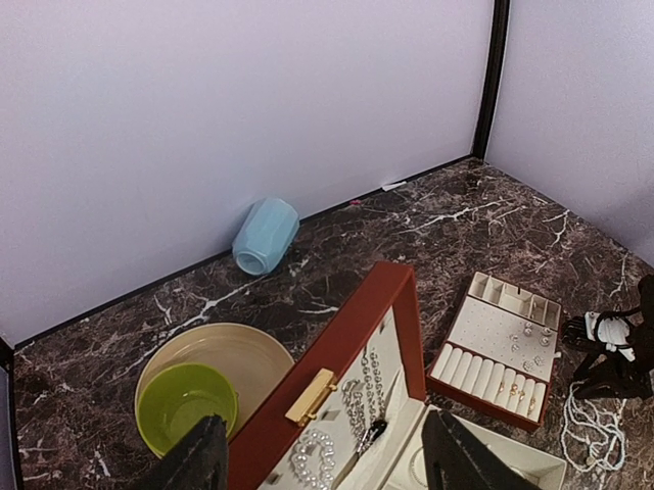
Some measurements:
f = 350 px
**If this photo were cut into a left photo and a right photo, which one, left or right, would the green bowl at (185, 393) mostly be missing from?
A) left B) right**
B

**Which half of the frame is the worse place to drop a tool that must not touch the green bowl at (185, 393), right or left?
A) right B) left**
B

